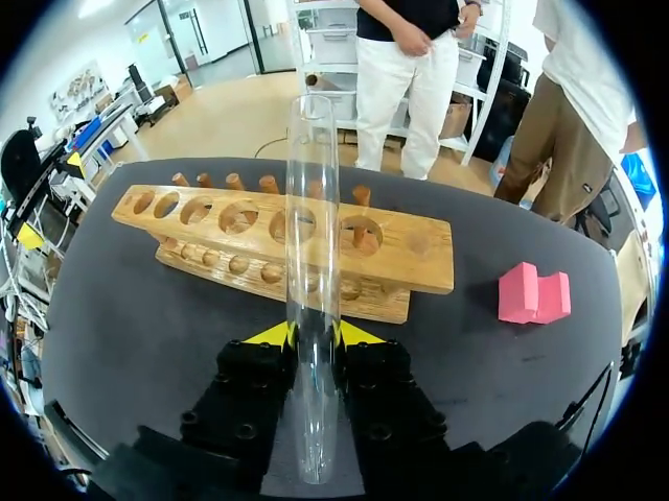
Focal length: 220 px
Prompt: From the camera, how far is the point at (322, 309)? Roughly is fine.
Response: Somewhere near 3 inches.

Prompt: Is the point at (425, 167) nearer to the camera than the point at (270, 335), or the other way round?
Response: The point at (270, 335), I think.

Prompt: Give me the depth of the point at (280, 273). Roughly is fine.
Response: Estimated at 6 inches.

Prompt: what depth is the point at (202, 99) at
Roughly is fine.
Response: About 91 inches from the camera.

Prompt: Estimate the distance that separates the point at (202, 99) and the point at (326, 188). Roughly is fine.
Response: 136 inches

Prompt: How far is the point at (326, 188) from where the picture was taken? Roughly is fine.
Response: Depth: 4 inches.

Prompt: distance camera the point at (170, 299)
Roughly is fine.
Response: Looks like 7 inches.

